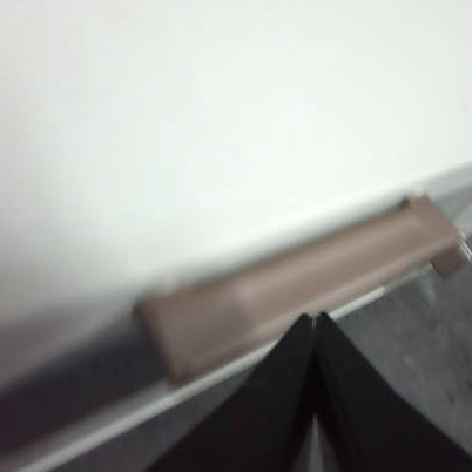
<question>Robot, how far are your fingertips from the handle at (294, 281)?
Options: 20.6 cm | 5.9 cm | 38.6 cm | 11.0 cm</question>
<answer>5.9 cm</answer>
